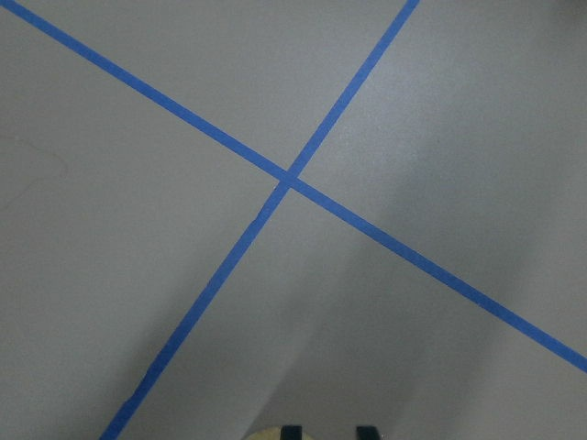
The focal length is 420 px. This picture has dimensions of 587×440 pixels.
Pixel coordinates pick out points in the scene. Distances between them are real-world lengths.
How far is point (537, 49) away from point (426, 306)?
272 mm

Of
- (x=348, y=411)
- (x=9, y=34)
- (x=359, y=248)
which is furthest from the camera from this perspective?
(x=9, y=34)

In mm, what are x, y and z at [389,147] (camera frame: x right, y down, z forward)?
(82, -62, 367)

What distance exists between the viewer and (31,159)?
1.131 feet

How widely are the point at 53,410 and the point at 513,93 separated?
45.7 centimetres

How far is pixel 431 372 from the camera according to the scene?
323mm

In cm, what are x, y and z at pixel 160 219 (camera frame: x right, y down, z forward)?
(-10.7, 0.1, 33.9)

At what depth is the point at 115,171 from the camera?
1.136 ft

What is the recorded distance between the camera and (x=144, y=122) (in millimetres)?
359

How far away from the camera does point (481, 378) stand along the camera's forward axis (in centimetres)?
32.4

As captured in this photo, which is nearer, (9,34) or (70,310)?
(70,310)

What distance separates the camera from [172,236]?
33.6 cm

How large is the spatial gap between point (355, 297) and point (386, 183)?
0.327ft

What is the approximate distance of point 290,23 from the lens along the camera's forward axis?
39.2cm

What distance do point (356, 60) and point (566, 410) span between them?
0.34 meters

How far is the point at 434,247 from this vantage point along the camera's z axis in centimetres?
34.7

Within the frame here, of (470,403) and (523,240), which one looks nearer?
(470,403)

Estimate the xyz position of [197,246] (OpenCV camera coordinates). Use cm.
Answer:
(-7.7, 2.2, 33.5)

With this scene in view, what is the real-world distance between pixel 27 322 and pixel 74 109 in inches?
6.90

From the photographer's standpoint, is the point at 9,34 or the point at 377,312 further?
the point at 9,34

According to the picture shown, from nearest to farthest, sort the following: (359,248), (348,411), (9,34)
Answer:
(348,411) → (359,248) → (9,34)

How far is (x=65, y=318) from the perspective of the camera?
0.32 metres

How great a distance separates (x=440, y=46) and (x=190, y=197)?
10.60 inches
